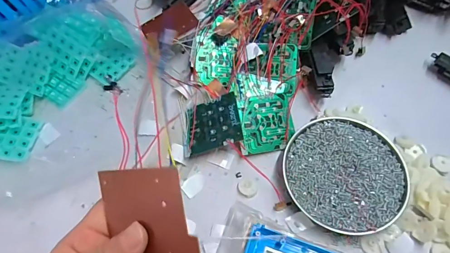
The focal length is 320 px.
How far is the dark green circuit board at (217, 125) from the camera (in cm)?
38.7
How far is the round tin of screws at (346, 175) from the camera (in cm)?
36.5
